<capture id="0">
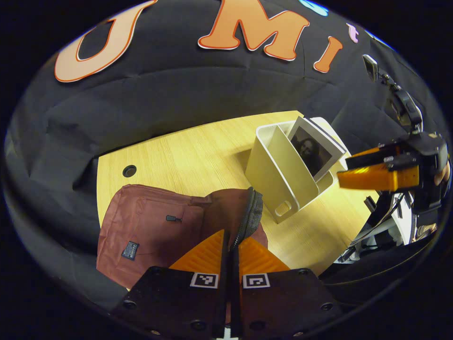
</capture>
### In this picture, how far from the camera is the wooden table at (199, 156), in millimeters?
The range from the camera to the wooden table at (199, 156) is 550mm.

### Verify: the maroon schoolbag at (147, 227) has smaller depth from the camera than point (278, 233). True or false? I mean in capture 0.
True.

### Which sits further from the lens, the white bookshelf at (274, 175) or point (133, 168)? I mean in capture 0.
Comparing point (133, 168) with the white bookshelf at (274, 175), the object at greater depth is point (133, 168).

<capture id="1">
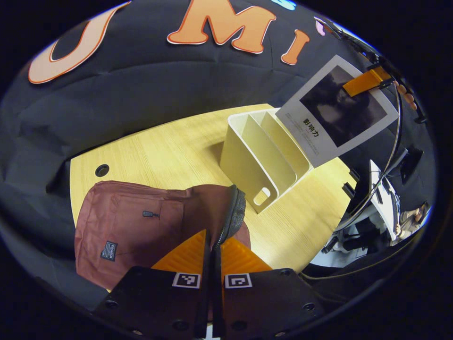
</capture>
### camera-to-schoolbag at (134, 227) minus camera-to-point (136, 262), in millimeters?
The distance from the camera to the schoolbag at (134, 227) exceeds that to point (136, 262) by 48mm.

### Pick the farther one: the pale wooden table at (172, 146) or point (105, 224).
Of the two, the pale wooden table at (172, 146) and point (105, 224), the farther is the pale wooden table at (172, 146).

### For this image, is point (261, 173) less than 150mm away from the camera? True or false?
False.

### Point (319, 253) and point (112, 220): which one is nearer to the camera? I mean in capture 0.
In the comparison between point (319, 253) and point (112, 220), the closer to the camera is point (112, 220).

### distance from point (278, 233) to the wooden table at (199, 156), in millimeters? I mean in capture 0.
Point (278, 233) and the wooden table at (199, 156) are 404mm apart.

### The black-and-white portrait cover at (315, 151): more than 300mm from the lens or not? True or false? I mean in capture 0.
True.

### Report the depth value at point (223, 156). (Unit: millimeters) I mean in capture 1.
Along the camera's viewing axis, point (223, 156) is 466mm out.

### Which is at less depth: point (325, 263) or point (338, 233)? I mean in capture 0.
Of point (338, 233) and point (325, 263), the one nearer the lens is point (325, 263).

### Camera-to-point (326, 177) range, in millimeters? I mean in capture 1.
Point (326, 177) has a depth from the camera of 608mm.

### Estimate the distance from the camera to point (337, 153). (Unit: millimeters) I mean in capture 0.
The camera sees point (337, 153) at a depth of 295mm.

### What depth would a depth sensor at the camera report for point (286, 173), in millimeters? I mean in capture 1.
The estimated depth of point (286, 173) from the camera is 390mm.

